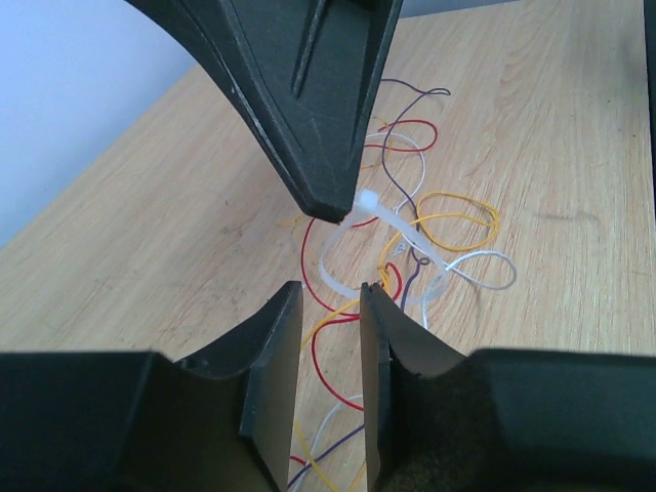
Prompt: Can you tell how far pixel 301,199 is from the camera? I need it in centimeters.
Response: 11.6 cm

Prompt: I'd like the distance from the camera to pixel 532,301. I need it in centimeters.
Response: 26.4 cm

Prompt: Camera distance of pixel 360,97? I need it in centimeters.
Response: 12.7 cm

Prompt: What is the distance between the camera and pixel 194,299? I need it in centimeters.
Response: 36.0 cm

